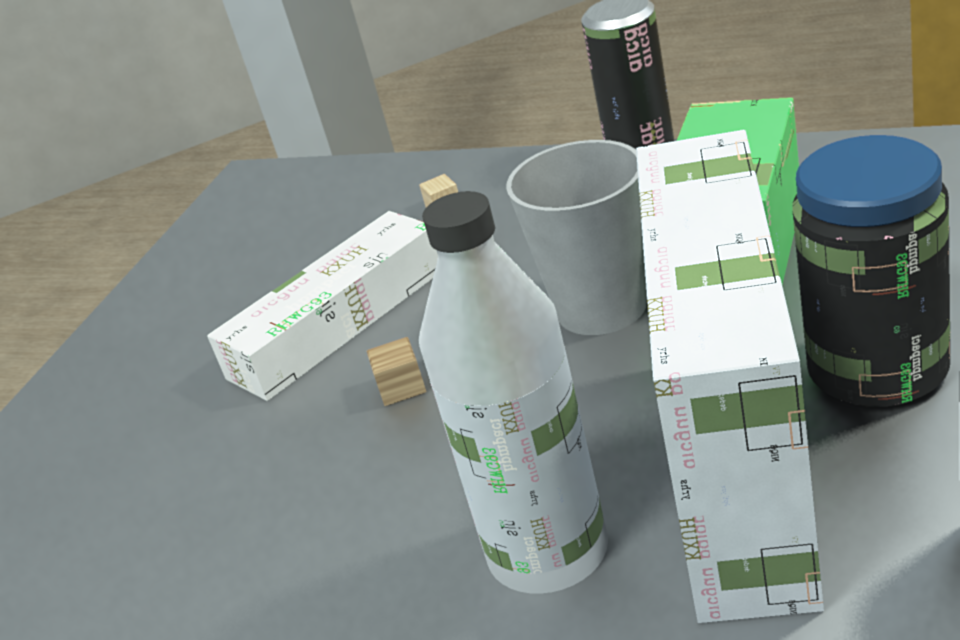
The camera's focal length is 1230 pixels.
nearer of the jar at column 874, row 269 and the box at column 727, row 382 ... The box
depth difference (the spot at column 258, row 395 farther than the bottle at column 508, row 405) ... 0.27 m
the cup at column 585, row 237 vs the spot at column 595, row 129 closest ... The cup at column 585, row 237
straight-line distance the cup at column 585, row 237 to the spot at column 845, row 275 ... 0.17 m
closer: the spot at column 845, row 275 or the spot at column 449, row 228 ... The spot at column 449, row 228
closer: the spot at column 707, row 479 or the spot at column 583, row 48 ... The spot at column 707, row 479
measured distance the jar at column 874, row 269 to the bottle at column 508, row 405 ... 0.21 m
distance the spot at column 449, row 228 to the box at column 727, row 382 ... 0.13 m
